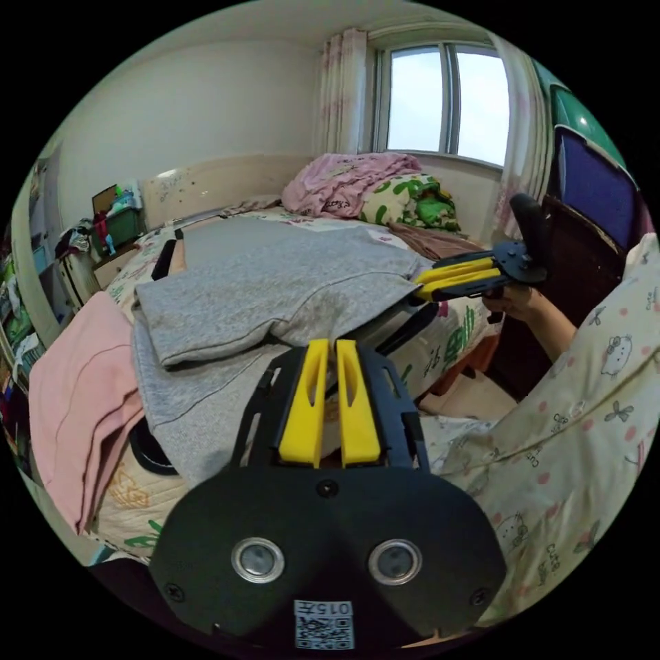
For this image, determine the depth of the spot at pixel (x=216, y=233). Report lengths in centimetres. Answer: 82.3 cm
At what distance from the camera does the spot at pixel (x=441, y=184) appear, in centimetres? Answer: 115.9 cm
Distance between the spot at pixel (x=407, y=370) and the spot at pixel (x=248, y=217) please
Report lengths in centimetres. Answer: 148.3 cm
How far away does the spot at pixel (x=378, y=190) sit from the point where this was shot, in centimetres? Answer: 97.4 cm
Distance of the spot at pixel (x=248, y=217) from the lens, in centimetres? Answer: 119.5 cm
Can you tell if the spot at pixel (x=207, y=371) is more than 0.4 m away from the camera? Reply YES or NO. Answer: NO
